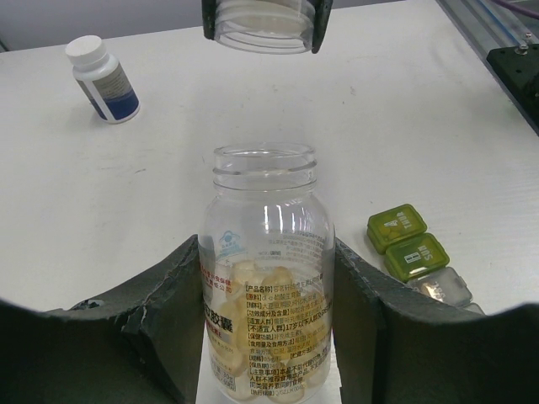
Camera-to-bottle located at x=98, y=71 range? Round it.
35cm.

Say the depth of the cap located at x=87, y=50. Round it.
34cm.

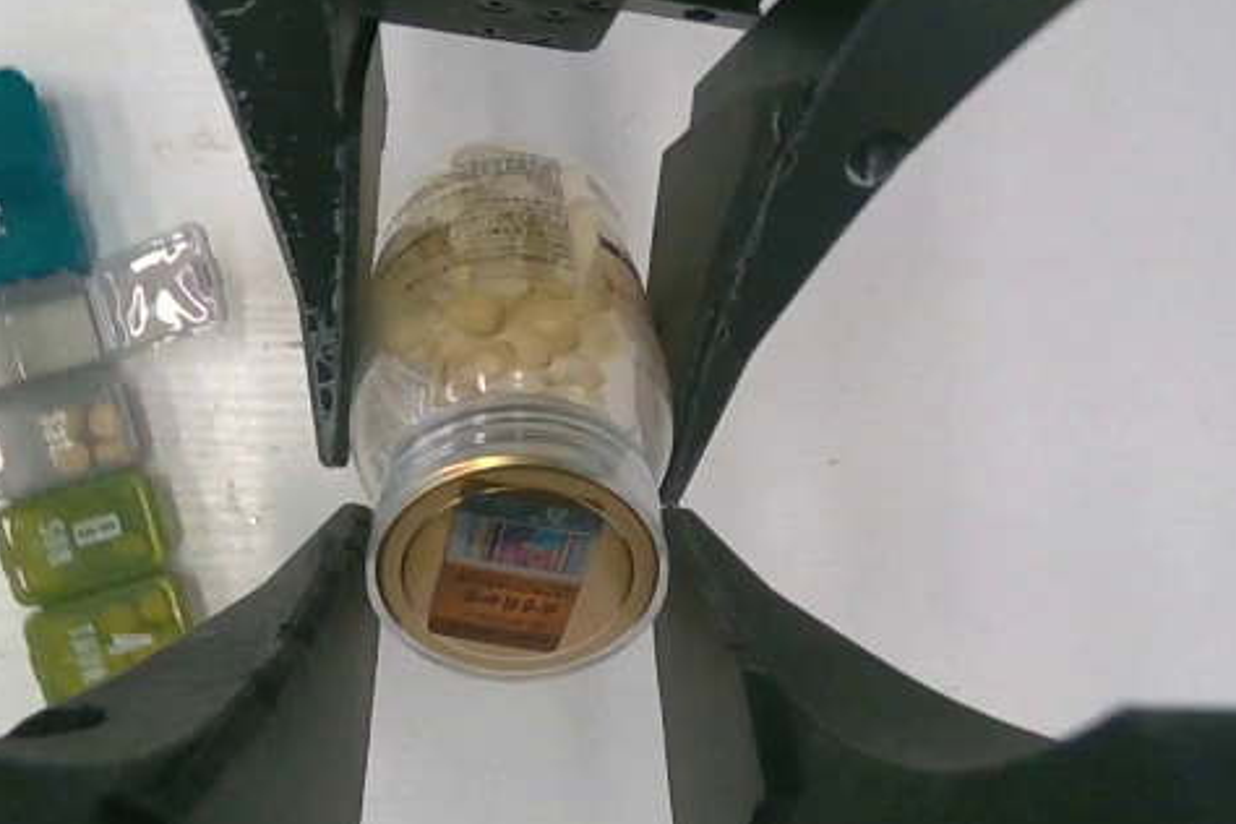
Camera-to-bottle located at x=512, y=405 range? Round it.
13cm.

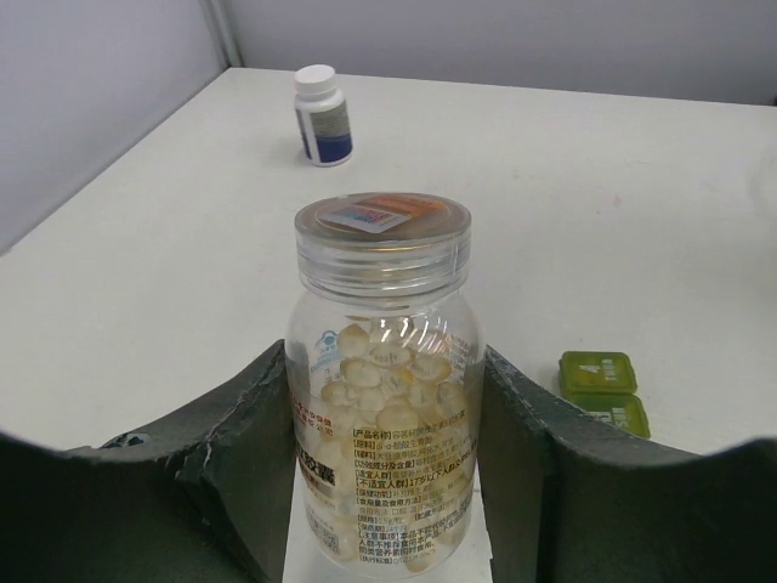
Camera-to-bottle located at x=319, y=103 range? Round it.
44cm.

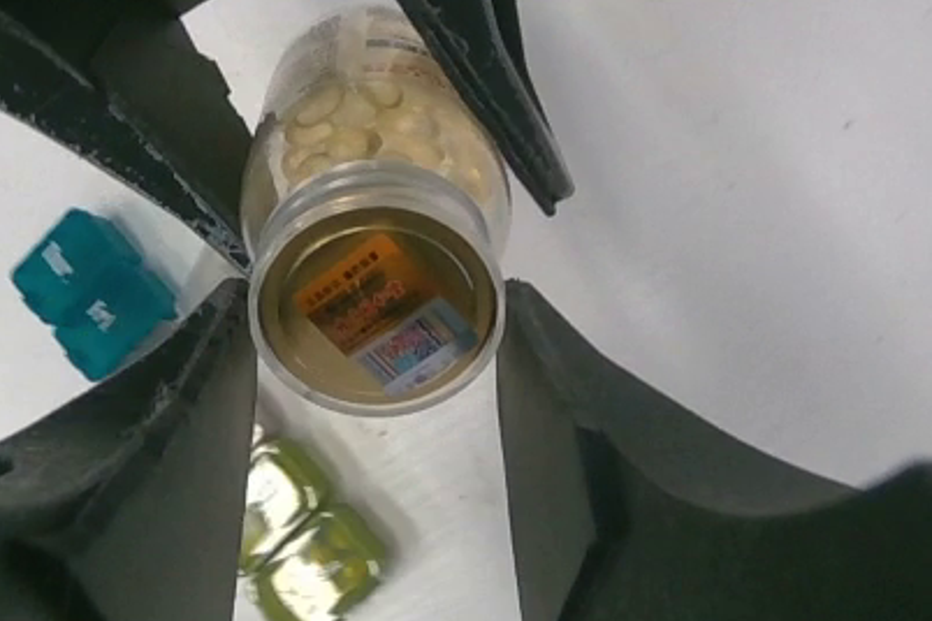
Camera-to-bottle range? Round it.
14cm.

